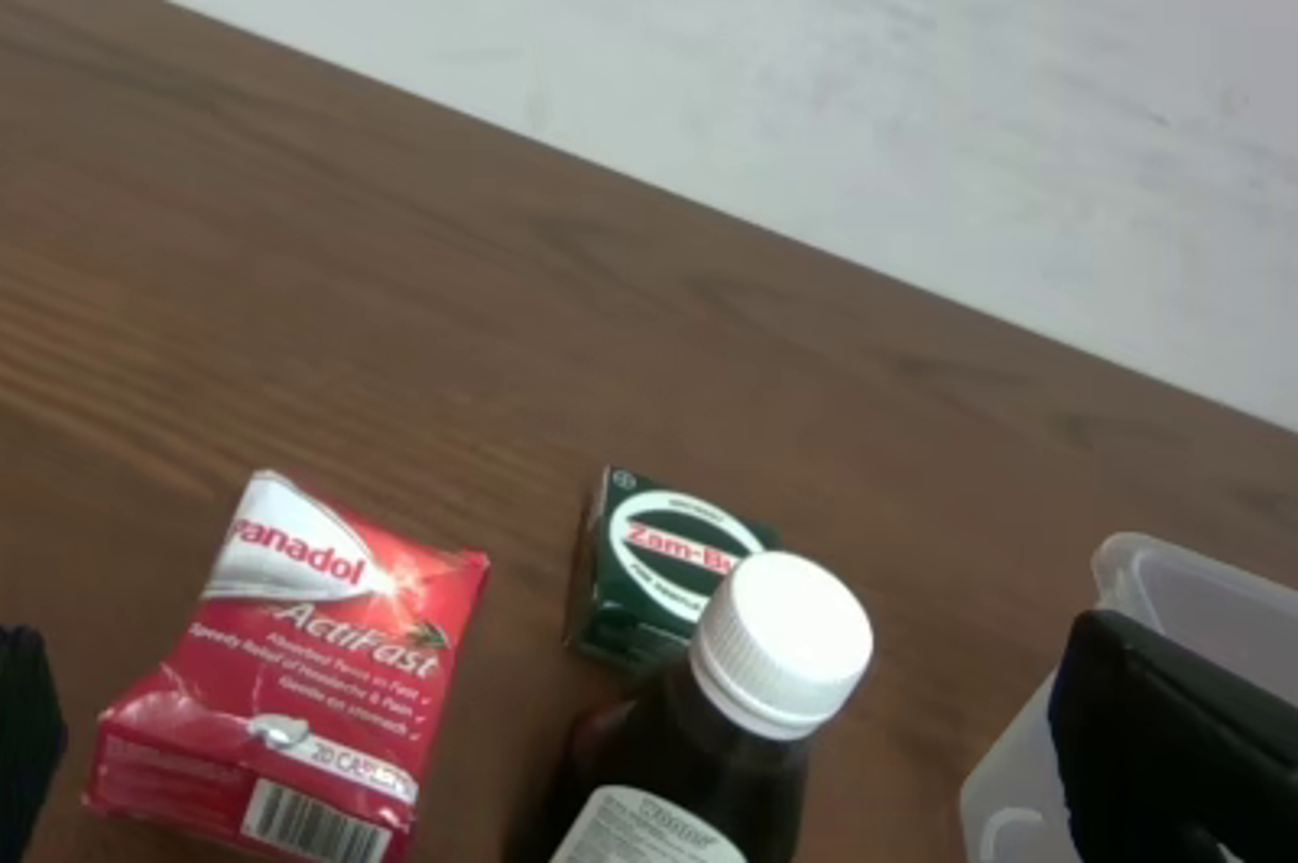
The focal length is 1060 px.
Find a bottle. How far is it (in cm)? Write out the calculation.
Location: (670, 806)
Edge pixels: (623, 702), (800, 798)
Apparent size = √((800 - 623)² + (798 - 702)²) = 201 px
Real size ≈ 3.9 cm
Distance = focal length × real size / apparent size = 1060 × 3.9 / 201 = 20.6 cm
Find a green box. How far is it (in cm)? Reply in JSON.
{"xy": [663, 546], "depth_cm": 33.2}
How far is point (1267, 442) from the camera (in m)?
0.610
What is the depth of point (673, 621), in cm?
30.9
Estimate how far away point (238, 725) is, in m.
0.226
